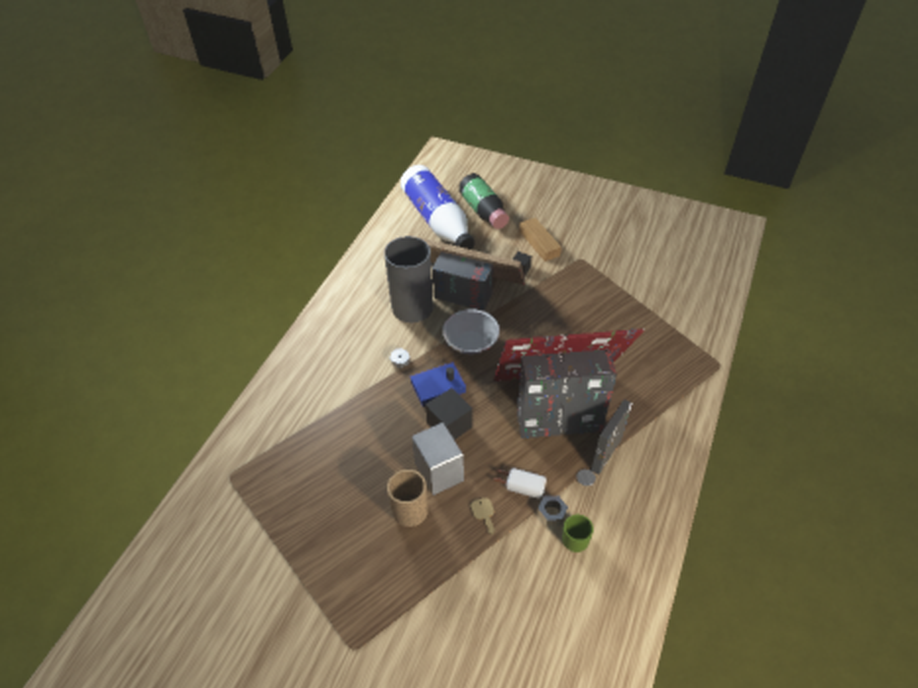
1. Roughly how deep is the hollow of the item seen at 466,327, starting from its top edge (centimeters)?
2.5
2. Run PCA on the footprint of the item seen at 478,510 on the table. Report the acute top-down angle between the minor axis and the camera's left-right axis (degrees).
17
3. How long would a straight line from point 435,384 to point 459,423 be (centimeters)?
8.6
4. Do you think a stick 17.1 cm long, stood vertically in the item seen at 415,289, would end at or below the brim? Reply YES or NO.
NO
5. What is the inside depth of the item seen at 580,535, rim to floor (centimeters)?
3.0
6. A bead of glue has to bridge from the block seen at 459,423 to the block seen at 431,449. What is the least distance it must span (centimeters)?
0.8
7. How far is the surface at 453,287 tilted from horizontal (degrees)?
90
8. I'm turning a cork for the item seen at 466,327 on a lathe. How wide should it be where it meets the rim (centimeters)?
7.4
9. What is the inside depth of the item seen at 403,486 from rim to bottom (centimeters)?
5.6
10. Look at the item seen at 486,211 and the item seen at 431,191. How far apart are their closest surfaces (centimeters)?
2.8
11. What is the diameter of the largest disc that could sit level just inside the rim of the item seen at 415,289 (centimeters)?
6.1
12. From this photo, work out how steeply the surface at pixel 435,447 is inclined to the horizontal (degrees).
1
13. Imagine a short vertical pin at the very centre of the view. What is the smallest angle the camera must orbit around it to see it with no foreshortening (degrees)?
50
